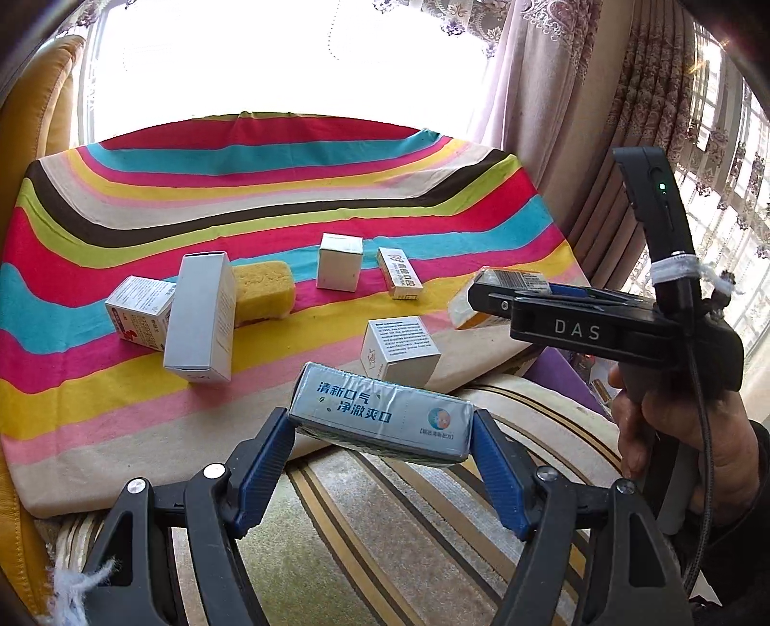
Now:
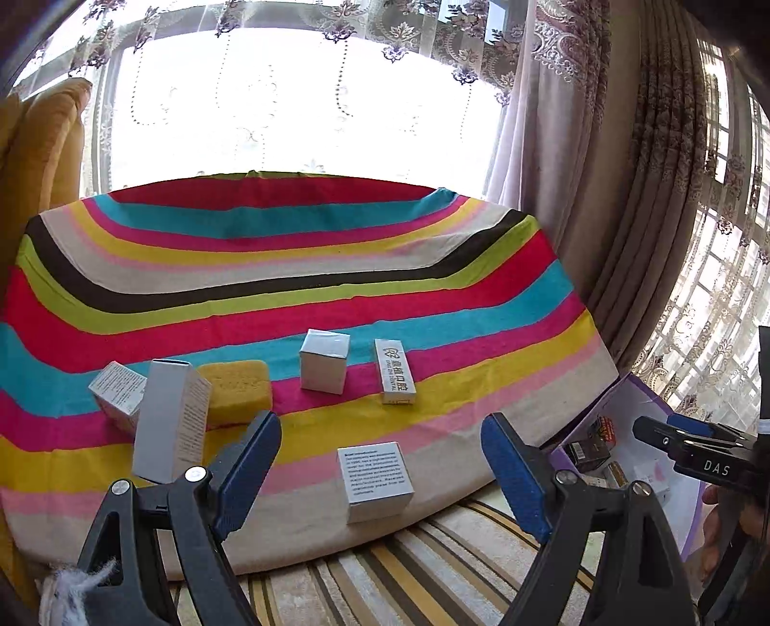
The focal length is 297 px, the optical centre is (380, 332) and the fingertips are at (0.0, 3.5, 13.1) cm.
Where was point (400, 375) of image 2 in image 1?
[407, 275]
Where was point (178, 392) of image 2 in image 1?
[214, 277]
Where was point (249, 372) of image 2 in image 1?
[272, 270]
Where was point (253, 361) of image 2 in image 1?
[274, 262]
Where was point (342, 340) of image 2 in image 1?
[356, 242]
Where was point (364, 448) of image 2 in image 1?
[390, 320]
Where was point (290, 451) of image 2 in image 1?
[314, 337]
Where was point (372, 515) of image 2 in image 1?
[404, 381]
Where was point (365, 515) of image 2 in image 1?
[399, 379]
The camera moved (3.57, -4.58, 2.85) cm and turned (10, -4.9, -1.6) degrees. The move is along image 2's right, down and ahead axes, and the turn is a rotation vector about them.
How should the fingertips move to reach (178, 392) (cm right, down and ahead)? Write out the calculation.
In image 1: (214, 277)
Lens distortion: too large to triangulate
Estimated depth: about 15.3 cm
Right of the camera: about -12.7 cm
Down from the camera: about 3.8 cm
Offset = (right, down, depth) - fingertips = (-12.7, 3.8, 15.3) - (0.0, 3.5, 13.1) = (-12.7, 0.3, 2.2) cm
Between the fingers? no
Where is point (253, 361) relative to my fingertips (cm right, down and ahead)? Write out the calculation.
In image 1: (274, 262)
Lens distortion: small
With the camera's turn undone = (274, 262) rotated by (-10, 4.9, 1.6) degrees = (305, 314)
Parallax in x = 305 - 253 = 52 px
Pixels from centre = 305 - 380 = -75 px
Depth = (focal length * move right - pixels from centre * move ahead) / parallax = (297 * 3.57 - (-75) * 2.85) / 52 = (1060.29 - (-213.75)) / 52 = 1274.04 / 52 = 24.5 cm
Right of the camera: about -11.1 cm
Down from the camera: about 2.6 cm
Offset = (right, down, depth) - fingertips = (-11.1, 2.6, 24.5) - (0.0, 3.5, 13.1) = (-11.1, -0.9, 11.4) cm
Between the fingers? no
